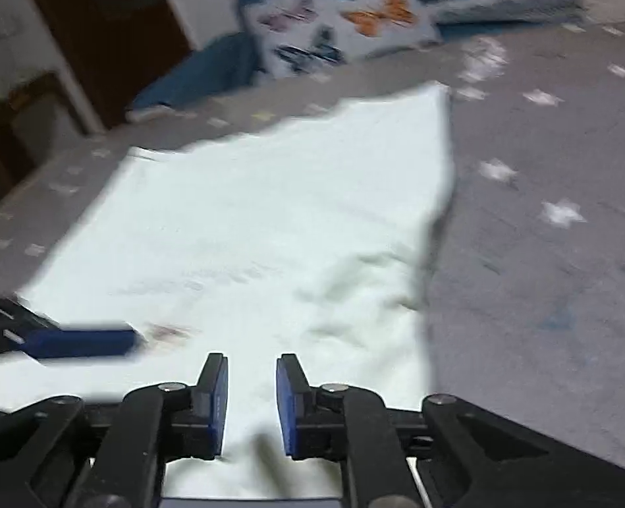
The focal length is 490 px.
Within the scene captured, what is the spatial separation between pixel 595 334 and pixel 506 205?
0.378ft

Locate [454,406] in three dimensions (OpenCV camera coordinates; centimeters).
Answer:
(3.0, 3.1, 9.4)

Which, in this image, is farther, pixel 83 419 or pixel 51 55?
pixel 51 55

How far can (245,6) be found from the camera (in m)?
1.86

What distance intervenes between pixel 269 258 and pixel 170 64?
252.4cm

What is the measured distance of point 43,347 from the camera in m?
0.20

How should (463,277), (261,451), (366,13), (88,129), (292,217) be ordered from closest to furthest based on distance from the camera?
(261,451) → (463,277) → (292,217) → (366,13) → (88,129)

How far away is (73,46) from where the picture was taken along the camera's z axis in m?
2.47

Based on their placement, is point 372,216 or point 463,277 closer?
point 463,277

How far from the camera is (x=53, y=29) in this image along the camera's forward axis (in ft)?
7.74

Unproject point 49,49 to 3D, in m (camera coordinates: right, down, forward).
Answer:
(-1.563, -1.251, 2.475)

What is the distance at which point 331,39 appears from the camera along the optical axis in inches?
62.22

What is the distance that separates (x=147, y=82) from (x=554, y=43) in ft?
8.57

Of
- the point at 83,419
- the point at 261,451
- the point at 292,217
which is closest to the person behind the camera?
the point at 83,419

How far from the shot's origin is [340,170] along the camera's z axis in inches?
15.67

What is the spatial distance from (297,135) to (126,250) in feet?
0.67

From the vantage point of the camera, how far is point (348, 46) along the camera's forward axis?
61.65 inches

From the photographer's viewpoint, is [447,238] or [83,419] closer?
[83,419]

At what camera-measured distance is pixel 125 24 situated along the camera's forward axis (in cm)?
243.8

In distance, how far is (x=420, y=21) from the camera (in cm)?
155.3

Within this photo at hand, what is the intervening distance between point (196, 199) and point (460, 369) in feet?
1.03

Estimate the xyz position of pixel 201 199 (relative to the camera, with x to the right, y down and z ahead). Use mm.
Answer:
(-103, -51, 447)

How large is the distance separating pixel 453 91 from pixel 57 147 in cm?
319.4
